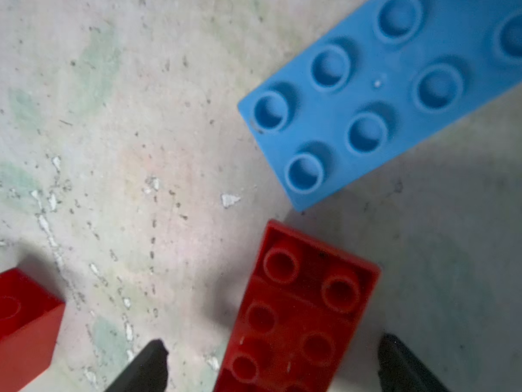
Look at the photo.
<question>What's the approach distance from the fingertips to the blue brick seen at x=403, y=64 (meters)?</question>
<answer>0.005 meters</answer>
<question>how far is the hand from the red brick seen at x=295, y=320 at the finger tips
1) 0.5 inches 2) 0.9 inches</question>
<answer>2</answer>
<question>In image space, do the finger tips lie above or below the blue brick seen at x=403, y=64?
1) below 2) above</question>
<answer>1</answer>
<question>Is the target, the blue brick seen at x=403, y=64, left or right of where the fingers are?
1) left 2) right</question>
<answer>2</answer>
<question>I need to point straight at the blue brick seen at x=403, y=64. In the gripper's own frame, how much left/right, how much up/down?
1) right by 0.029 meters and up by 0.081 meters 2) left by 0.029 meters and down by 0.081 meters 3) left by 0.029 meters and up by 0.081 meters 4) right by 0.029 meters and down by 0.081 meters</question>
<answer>1</answer>
